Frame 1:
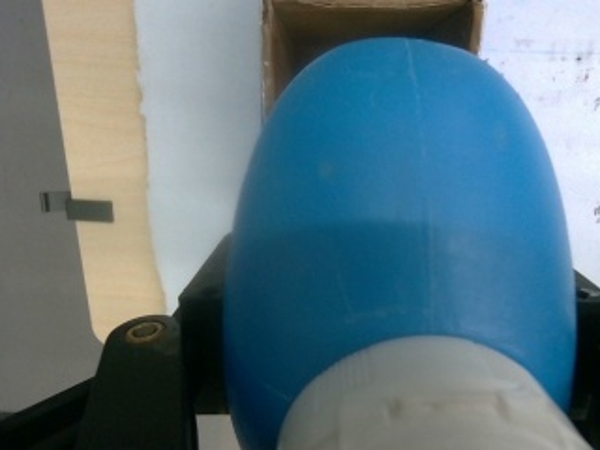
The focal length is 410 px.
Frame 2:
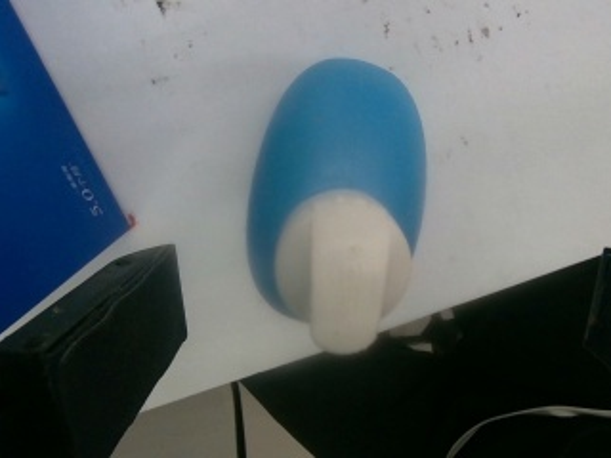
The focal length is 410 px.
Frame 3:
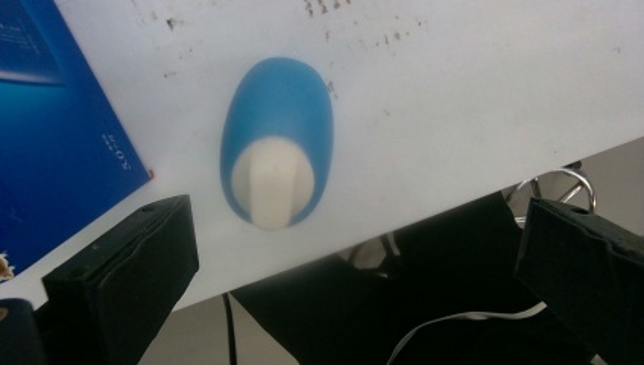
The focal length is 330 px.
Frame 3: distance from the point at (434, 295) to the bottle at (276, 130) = 46.7 centimeters
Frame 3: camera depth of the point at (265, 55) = 29.0 centimeters
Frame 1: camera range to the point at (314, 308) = 6.2 centimeters
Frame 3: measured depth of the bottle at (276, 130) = 13.8 centimeters
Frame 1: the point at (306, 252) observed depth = 6.5 centimeters
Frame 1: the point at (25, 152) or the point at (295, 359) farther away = the point at (25, 152)
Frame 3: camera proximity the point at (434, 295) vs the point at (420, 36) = the point at (420, 36)
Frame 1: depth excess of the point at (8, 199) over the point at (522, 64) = 65.0 centimeters
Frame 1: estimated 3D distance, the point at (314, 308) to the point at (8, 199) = 113.5 centimeters
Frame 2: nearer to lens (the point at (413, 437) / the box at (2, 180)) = the box at (2, 180)
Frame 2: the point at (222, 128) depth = 27.0 centimeters
